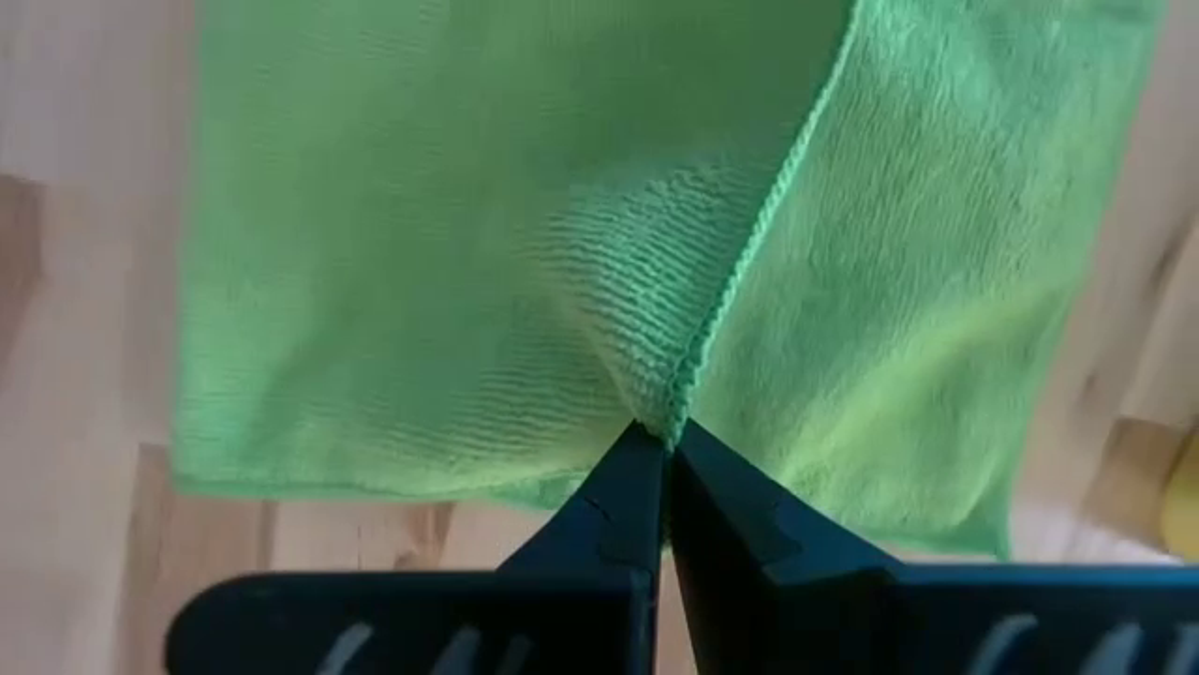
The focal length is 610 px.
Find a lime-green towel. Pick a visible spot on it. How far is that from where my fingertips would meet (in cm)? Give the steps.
Where the fingertips would meet: at (666, 444), depth ≈ 10.9 cm
Lime-green towel: at (817, 149), depth ≈ 15.5 cm
Ahead = object depth - fingertip depth = 15.5 - 10.9 = 4.6 cm
Right of the fingertips ≈ 4.3 cm
Down from the fingertips ≈ -6.7 cm
Distance = sqrt(ahead^2 + right^2 + down^2) = sqrt(4.6^2 + 4.3^2 + (-6.7)^2) = 9.2 cm
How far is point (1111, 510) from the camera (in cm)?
17.7
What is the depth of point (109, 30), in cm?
15.2
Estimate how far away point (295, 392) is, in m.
0.162
